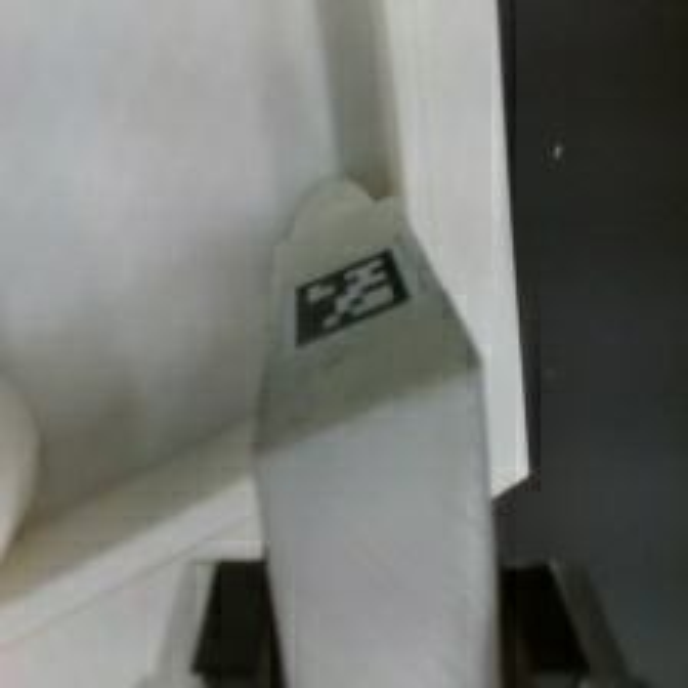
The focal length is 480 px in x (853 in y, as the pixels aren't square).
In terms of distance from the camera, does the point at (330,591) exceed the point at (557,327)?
no
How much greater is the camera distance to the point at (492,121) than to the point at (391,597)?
~6.0 centimetres
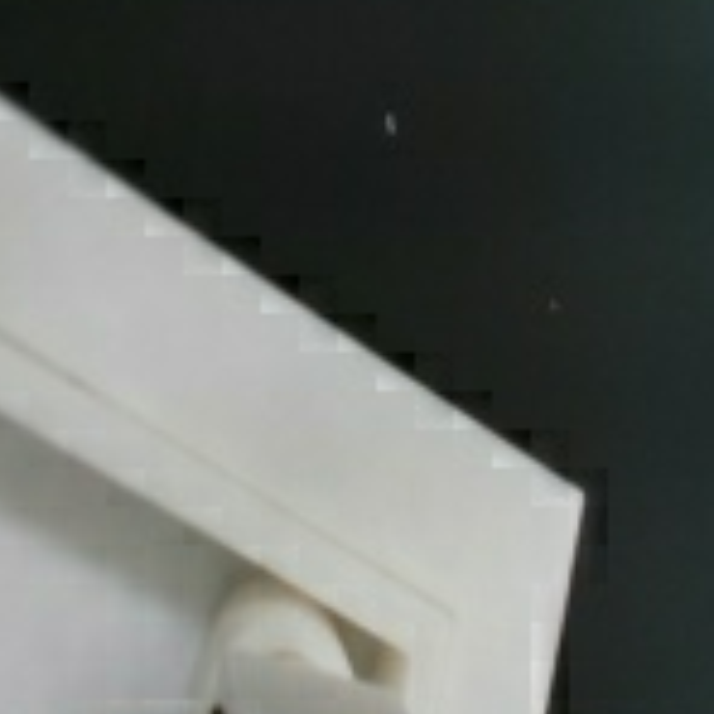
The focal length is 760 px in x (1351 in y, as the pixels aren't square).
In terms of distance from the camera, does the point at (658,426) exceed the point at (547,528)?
yes
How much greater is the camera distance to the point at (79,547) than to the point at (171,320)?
~2.3 centimetres
